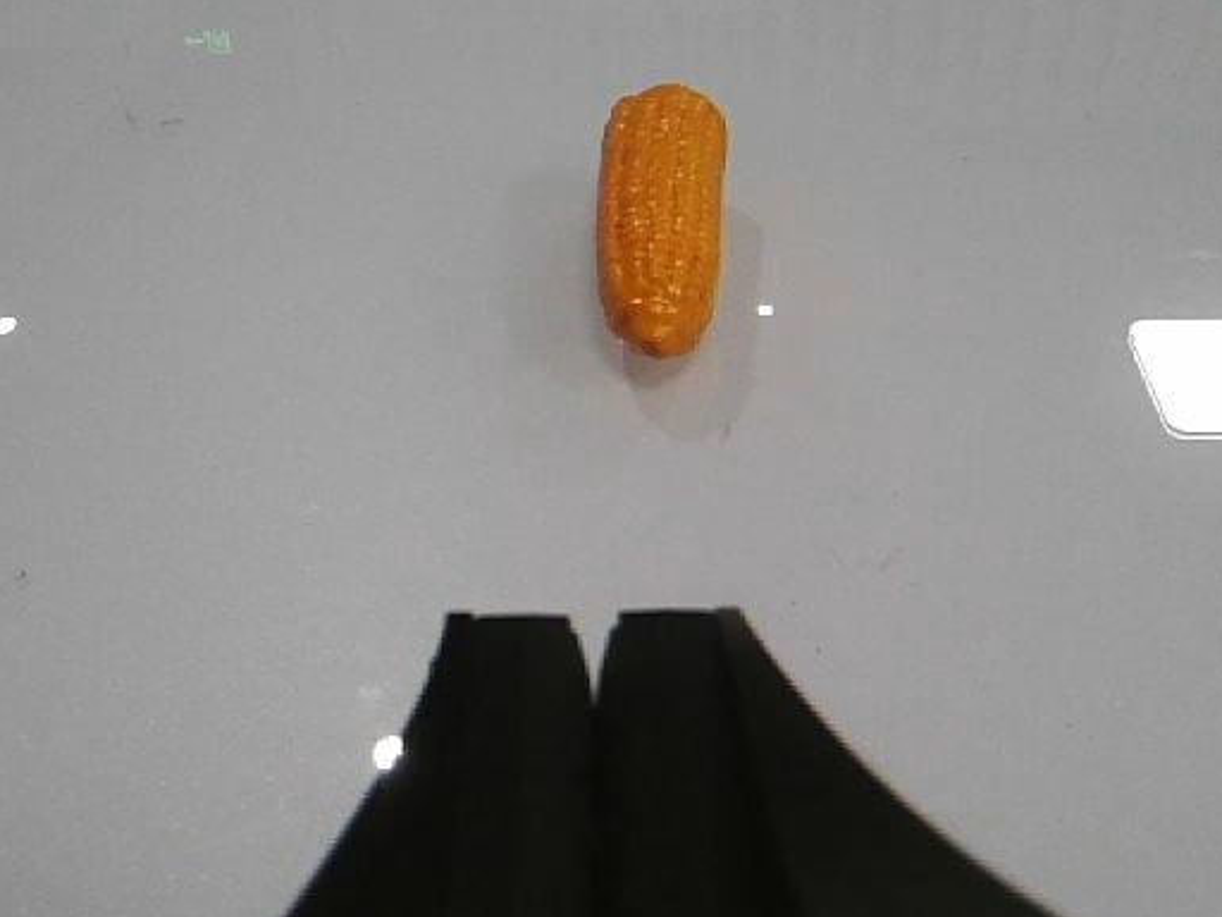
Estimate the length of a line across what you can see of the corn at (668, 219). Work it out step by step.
Real size ≈ 4.0 cm
Opposite edges: (597, 216), (718, 222)
Apparent size = √((718 − 597)² + (222 − 216)²) = 121 px
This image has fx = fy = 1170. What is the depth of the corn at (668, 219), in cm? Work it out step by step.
Depth = focal length × real size / apparent size = 1170 × 4.0 / 121 = 38.7 cm
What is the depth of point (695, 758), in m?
0.093
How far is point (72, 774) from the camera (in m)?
0.274
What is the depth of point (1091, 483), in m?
0.323
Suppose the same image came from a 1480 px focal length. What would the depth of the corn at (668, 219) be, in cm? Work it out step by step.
Depth = focal length × real size / apparent size = 1480 × 4.0 / 121 = 48.9 cm
